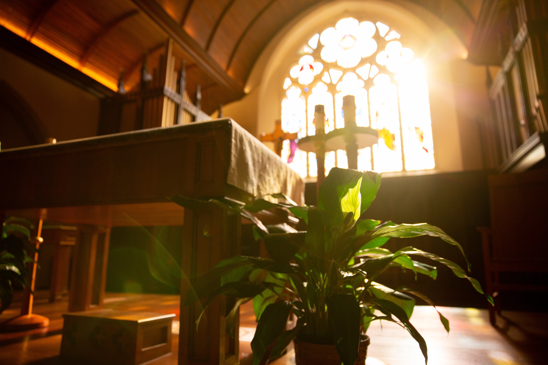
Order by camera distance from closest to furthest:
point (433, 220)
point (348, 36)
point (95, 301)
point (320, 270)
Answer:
point (320, 270), point (95, 301), point (433, 220), point (348, 36)

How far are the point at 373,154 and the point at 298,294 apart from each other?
17.5ft

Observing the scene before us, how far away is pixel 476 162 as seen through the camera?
18.2 ft

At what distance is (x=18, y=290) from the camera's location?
4.36 meters

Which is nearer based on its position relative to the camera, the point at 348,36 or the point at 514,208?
the point at 514,208

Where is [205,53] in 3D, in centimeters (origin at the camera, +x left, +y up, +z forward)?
(115, 217, 604)

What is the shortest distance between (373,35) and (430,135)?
2.27 meters

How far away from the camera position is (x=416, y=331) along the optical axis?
101 centimetres

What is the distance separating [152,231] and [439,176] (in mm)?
4143

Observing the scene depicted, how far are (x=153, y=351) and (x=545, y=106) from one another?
357 cm

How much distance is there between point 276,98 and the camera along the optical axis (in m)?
7.19

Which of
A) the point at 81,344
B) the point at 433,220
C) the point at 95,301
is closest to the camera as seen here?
the point at 81,344

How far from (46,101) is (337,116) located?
4.70m

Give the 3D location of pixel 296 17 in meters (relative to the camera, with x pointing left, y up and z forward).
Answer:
(-0.45, 3.28, 7.09)

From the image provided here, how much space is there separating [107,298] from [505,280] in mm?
4292

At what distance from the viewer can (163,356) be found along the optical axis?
1.61m

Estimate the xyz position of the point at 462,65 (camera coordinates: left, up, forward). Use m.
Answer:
(-3.12, 1.94, 5.92)

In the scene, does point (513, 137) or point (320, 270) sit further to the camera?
point (513, 137)

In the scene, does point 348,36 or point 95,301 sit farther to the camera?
point 348,36

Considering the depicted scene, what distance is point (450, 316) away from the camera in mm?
2783

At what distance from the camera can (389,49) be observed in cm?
673

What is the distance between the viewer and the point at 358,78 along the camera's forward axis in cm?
680

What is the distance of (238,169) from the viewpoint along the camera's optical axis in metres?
1.42
